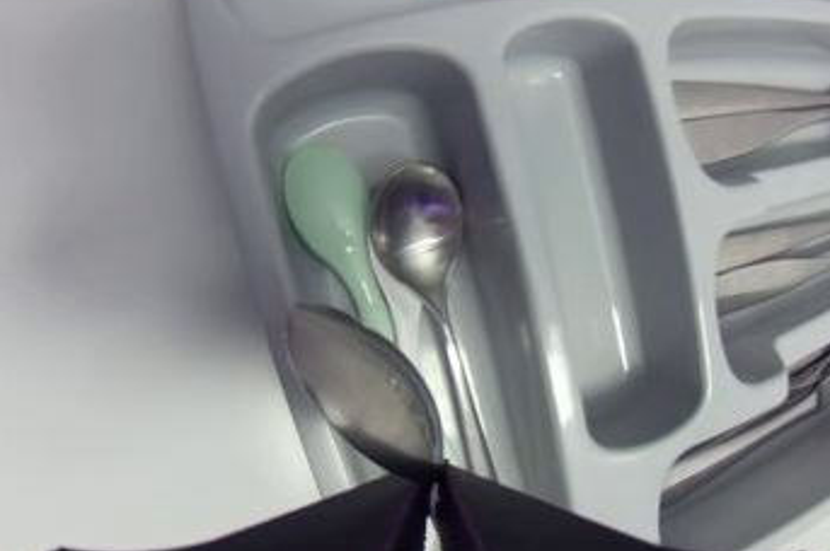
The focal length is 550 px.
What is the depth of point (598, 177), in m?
0.167
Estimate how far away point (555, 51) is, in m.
0.148
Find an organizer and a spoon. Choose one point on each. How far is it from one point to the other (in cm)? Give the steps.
Organizer: at (497, 73), depth ≈ 12.8 cm
Spoon: at (361, 383), depth ≈ 9.3 cm
Gap across the image ≈ 7.9 cm
Depth gap = 12.8 − 9.3 = 3.5 cm
Distance = √(gap across the image² + depth gap²) = √(7.9² + 3.5²) = 8.6 cm
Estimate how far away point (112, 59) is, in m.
0.138
